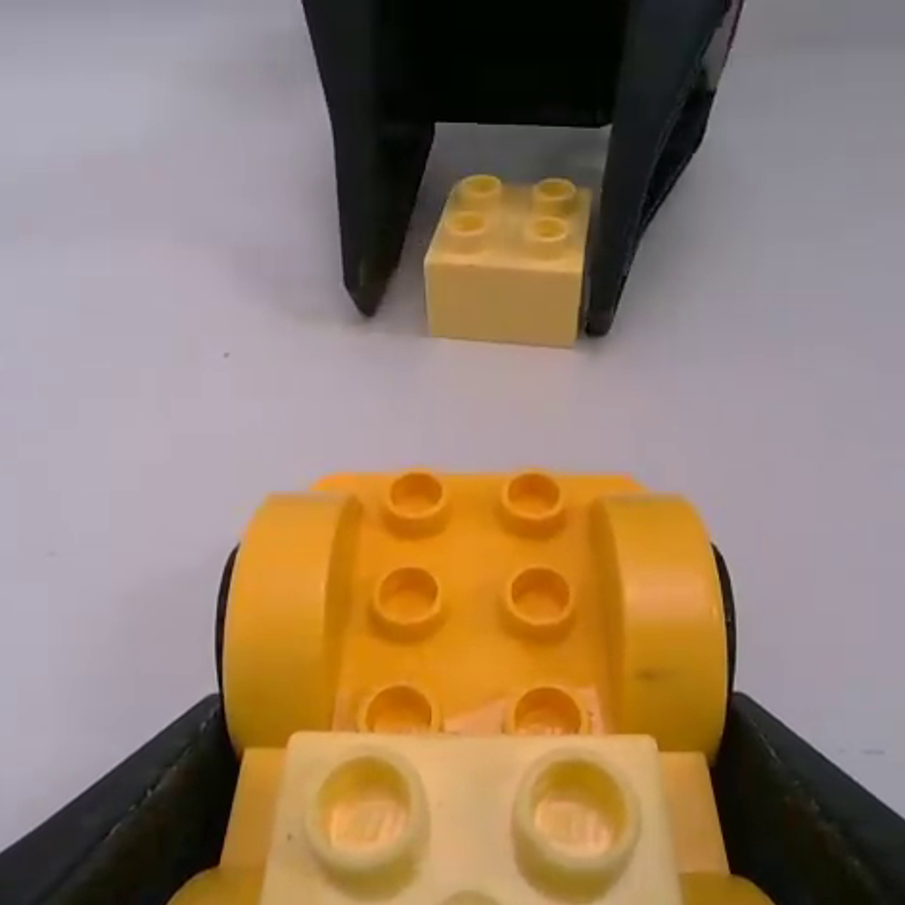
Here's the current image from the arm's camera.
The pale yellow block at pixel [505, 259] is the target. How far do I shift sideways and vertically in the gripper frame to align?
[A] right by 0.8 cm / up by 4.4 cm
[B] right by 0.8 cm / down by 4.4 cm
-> A
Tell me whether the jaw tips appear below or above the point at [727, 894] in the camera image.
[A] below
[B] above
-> B
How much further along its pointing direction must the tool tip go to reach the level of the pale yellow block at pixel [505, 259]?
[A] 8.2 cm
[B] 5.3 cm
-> A
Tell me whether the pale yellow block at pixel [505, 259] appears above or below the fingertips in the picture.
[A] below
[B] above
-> B
